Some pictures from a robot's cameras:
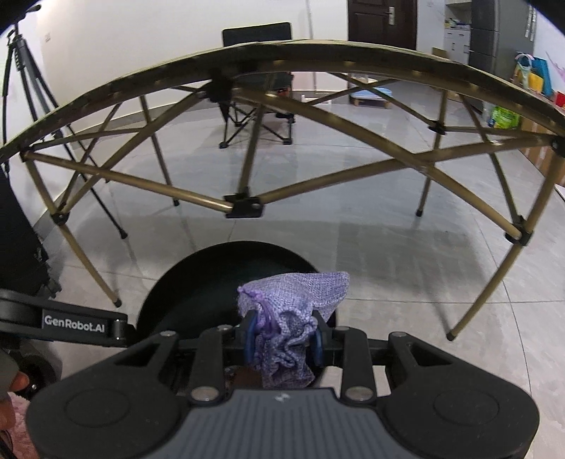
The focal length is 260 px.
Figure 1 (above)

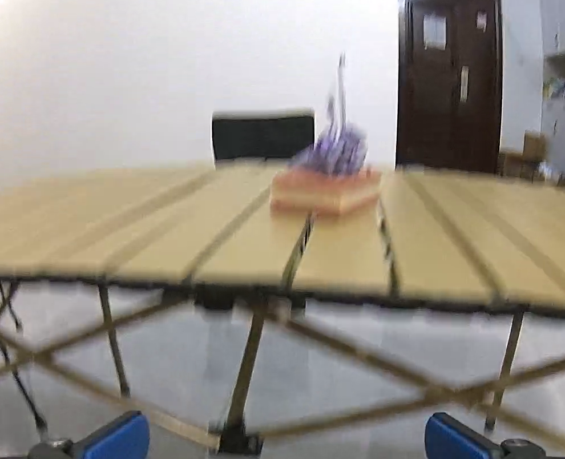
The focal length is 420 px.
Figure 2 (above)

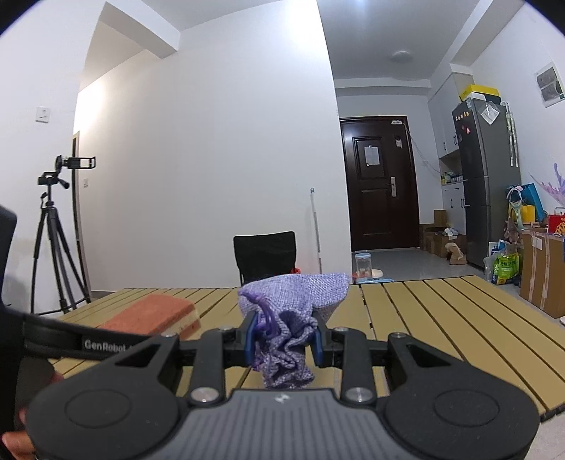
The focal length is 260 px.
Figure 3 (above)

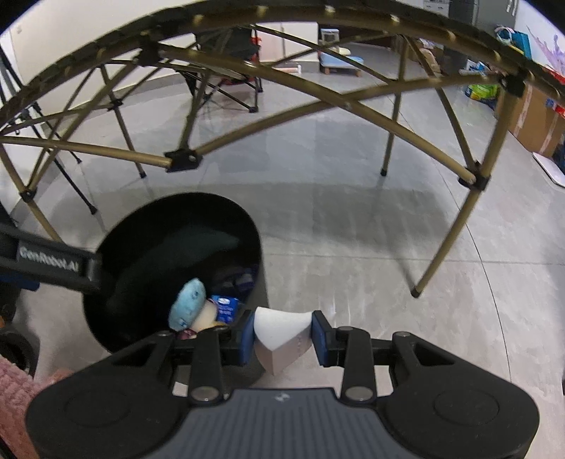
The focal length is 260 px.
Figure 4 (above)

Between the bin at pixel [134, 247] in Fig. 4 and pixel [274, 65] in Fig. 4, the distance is 531 millimeters.
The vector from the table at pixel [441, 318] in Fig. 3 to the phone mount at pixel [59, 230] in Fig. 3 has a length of 1289 millimeters.
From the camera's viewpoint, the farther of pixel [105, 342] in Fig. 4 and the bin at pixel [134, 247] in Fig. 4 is the bin at pixel [134, 247] in Fig. 4.
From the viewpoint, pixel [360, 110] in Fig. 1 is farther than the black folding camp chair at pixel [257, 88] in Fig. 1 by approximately 1358 millimeters.
